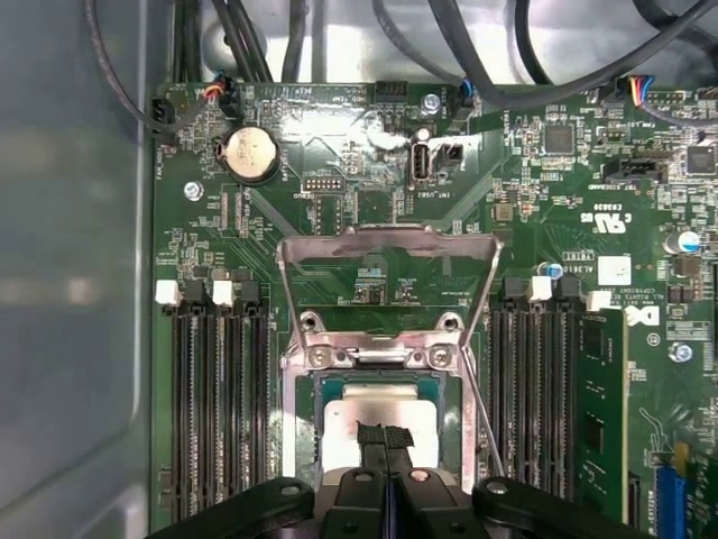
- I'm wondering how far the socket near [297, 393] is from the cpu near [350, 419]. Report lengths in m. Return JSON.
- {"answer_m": 0.023}
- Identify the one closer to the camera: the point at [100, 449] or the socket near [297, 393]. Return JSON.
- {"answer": "point at [100, 449]"}
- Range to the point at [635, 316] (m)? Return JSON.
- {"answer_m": 0.178}
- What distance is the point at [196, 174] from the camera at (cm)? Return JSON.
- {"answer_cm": 17.8}
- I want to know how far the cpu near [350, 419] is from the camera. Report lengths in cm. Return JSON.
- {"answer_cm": 16.9}
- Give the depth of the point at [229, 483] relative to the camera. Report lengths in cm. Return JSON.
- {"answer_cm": 17.5}
